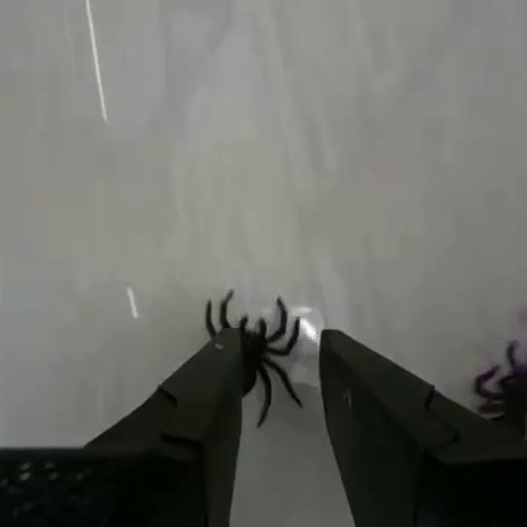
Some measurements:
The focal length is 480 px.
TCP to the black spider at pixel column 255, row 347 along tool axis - 0.9 centimeters.
